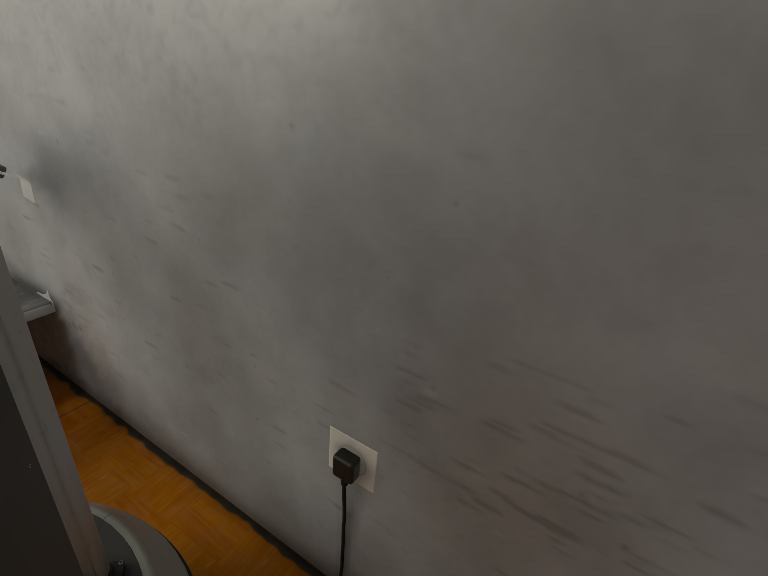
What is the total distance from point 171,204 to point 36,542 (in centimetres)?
43.8

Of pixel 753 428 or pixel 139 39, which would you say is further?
pixel 139 39

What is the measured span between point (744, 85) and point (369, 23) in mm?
284

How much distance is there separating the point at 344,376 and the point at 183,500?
57.7cm

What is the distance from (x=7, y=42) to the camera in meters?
0.739

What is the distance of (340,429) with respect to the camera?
0.621m

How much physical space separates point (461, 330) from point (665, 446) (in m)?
0.201

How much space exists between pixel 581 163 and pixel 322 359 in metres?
0.391

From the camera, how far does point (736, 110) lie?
0.280 metres

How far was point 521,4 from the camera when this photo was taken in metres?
0.323

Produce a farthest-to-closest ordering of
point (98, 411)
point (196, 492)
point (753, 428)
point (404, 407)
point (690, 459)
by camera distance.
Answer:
point (98, 411) → point (196, 492) → point (404, 407) → point (690, 459) → point (753, 428)

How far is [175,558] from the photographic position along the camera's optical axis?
0.607 m

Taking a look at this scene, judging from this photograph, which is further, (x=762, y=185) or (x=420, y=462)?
(x=420, y=462)

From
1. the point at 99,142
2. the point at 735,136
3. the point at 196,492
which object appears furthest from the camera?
the point at 196,492

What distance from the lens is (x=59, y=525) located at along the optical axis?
1.323 feet

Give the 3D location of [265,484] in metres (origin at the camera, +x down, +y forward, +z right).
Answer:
(0.355, 0.798, -0.214)

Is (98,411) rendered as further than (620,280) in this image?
Yes

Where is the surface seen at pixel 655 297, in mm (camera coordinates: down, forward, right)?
(7, 344, 211)

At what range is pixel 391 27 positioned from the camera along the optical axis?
1.249ft

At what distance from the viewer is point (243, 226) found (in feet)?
1.900

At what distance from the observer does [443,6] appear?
1.155ft

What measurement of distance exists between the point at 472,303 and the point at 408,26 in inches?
9.93

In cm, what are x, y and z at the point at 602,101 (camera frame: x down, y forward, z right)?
(-13.4, 31.7, 15.7)
